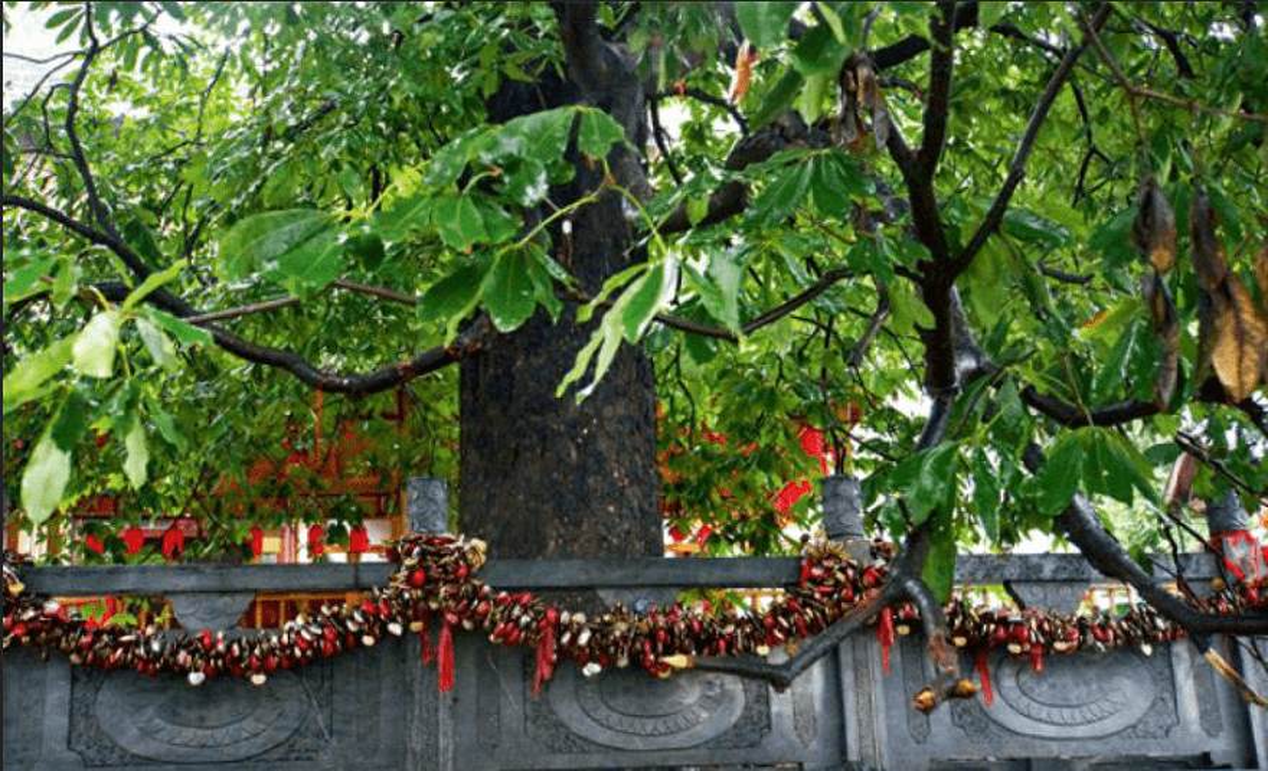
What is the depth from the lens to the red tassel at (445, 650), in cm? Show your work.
Edge pixels: (444, 617), (446, 693)
Real size across the view ≈ 33.5 cm
Apparent size = sqrt((446 - 444)^2 + (693 - 617)^2) = 76 px
Focal length ≈ 1350 px
Depth = focal length * real size / apparent size = 1350 * 33.5 / 76 = 595.1 cm
